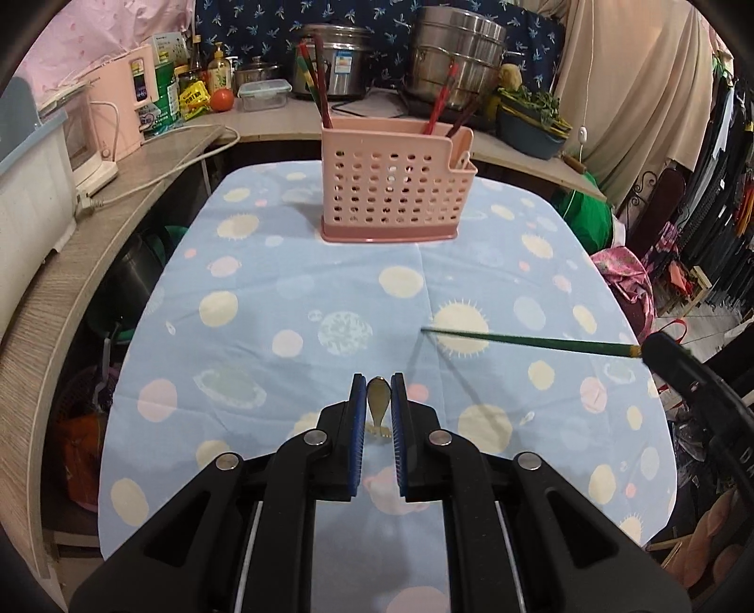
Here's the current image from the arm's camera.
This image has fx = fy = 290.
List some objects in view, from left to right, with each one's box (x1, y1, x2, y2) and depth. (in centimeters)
- yellow snack bag: [179, 81, 211, 121], 58.4 cm
- red tomato: [210, 88, 235, 112], 58.6 cm
- clear plastic food container: [238, 79, 292, 111], 57.1 cm
- pink plastic basket: [321, 116, 477, 242], 29.7 cm
- red chopstick: [422, 62, 459, 135], 27.8 cm
- green plastic bag: [553, 173, 613, 256], 78.7 cm

